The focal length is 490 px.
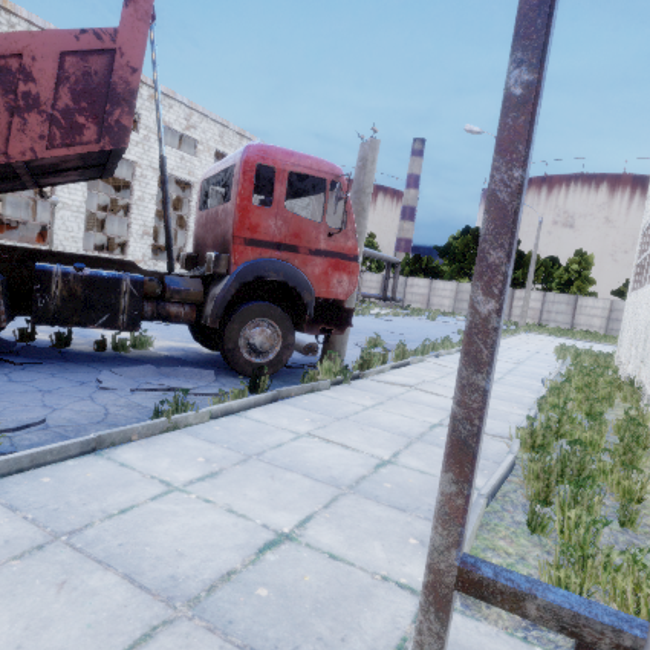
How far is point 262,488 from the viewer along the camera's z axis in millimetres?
3991

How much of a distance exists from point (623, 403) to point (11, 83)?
12.4 meters

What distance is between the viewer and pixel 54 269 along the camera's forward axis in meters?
6.26

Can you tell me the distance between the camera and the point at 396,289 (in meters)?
53.2

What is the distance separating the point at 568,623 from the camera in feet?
3.71

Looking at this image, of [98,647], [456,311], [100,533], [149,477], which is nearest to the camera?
[98,647]

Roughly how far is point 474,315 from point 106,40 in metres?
6.99

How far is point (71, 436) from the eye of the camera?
4.48 meters

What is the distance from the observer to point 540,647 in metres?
2.60

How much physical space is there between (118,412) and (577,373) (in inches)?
453

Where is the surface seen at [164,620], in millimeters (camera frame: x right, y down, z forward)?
(-795, 1453, 2343)

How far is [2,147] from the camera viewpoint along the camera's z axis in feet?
19.3

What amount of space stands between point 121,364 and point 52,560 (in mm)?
5509

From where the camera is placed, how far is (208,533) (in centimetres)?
319

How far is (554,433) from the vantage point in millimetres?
6900

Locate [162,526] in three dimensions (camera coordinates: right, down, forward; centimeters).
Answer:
(-109, 135, 318)

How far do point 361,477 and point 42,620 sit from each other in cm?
286

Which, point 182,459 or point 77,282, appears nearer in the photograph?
point 182,459

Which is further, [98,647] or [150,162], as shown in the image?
[150,162]

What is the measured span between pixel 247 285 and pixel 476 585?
7.23 metres

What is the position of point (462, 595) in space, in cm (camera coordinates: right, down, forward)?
(81, 162, 295)

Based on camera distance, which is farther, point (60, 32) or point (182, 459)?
point (60, 32)

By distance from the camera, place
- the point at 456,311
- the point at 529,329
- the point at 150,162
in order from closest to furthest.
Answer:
the point at 150,162 → the point at 529,329 → the point at 456,311
